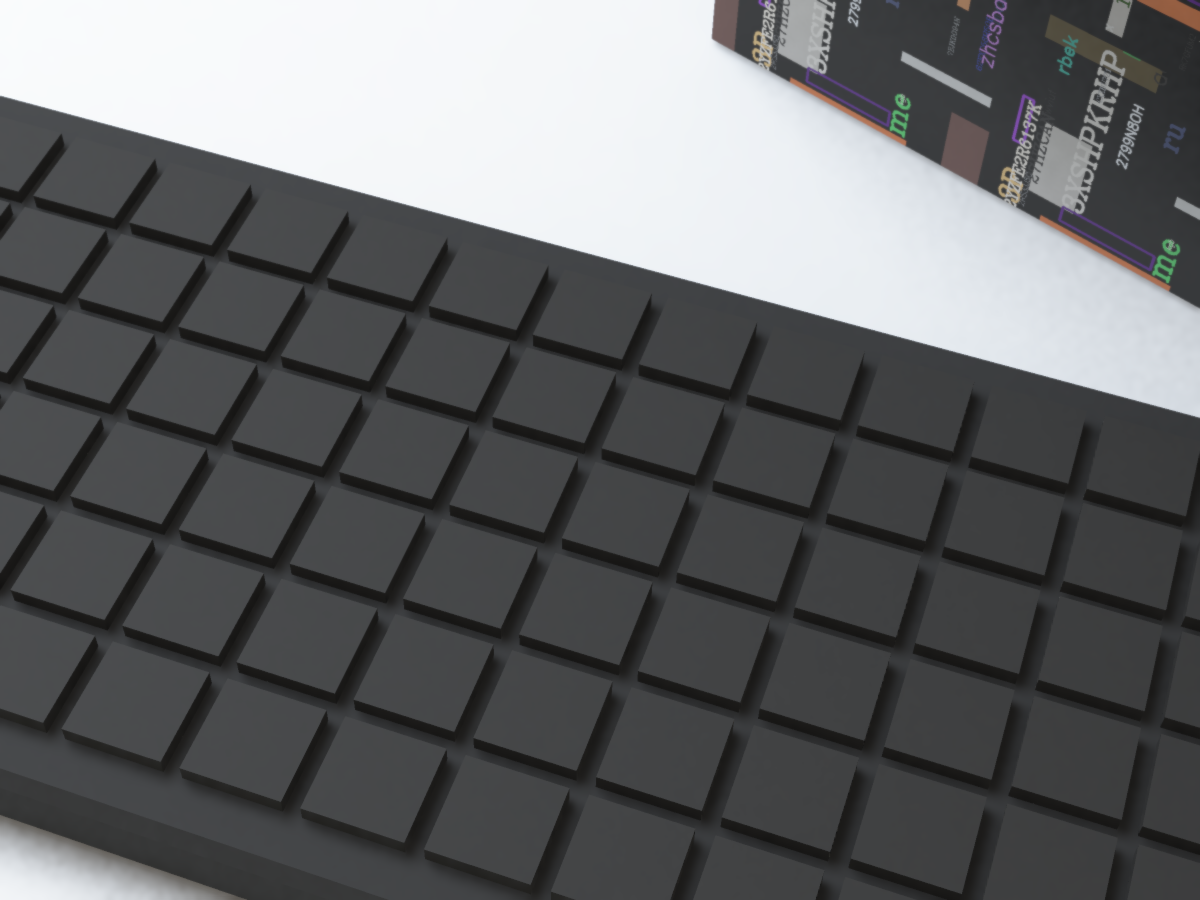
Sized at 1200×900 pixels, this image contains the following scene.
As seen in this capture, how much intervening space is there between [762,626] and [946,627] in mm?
28

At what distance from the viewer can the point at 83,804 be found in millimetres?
293

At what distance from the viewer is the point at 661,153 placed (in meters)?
0.397

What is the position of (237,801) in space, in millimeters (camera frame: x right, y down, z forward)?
(-52, 51, 293)

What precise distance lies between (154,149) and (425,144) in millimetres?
53

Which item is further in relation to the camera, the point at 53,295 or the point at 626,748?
the point at 53,295

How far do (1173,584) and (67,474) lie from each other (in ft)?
0.579

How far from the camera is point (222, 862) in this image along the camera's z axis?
0.289 meters

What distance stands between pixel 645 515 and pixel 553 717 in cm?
3.9

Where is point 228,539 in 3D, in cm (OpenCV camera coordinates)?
(-5.8, 1.4, 31.8)

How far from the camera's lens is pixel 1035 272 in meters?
0.379

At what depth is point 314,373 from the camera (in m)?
0.341

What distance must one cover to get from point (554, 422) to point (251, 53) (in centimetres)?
12.6

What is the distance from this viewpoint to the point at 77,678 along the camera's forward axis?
1.000 ft

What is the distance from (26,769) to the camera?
0.296 metres

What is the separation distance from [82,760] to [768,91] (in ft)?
0.640

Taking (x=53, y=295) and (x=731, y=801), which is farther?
(x=53, y=295)

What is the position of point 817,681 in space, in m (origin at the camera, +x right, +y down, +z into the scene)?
(0.033, 0.035, 0.304)

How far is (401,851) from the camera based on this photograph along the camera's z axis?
0.948 feet

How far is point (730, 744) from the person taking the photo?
0.986 feet
